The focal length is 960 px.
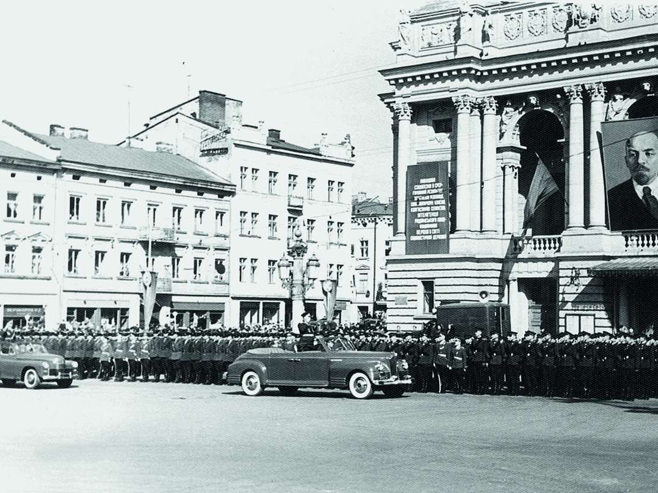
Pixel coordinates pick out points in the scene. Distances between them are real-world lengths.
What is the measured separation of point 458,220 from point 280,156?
2722cm

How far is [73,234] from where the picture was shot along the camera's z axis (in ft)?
187

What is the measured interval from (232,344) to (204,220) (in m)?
37.1

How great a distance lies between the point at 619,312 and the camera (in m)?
40.7

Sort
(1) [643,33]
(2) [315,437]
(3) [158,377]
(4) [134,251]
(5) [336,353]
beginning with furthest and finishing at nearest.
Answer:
1. (4) [134,251]
2. (1) [643,33]
3. (3) [158,377]
4. (5) [336,353]
5. (2) [315,437]

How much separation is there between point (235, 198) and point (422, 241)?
24890mm

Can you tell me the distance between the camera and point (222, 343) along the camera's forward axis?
95.4 feet

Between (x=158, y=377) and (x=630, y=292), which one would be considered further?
(x=630, y=292)

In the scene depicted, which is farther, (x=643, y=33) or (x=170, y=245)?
(x=170, y=245)

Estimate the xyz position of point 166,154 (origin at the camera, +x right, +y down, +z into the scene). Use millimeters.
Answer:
(-11503, -6536, 67740)

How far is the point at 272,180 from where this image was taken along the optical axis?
69.0 metres

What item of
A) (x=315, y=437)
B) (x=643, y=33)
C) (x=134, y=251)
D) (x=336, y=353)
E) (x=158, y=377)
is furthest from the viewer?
(x=134, y=251)

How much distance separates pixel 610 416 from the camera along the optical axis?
19885 millimetres

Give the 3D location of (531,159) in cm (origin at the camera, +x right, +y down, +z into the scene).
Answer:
(965, -415, 4593)

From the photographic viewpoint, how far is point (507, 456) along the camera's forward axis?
548 inches

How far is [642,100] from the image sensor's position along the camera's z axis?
4145 cm

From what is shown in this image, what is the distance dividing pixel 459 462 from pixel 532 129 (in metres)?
34.8

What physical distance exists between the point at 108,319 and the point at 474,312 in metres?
28.8

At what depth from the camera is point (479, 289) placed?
44.1 meters

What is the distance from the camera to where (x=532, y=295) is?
44086 millimetres

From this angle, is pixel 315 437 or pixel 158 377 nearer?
pixel 315 437

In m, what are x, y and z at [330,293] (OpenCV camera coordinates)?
(0.05, 2.01, 41.19)

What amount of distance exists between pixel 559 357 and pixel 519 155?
21.9 metres
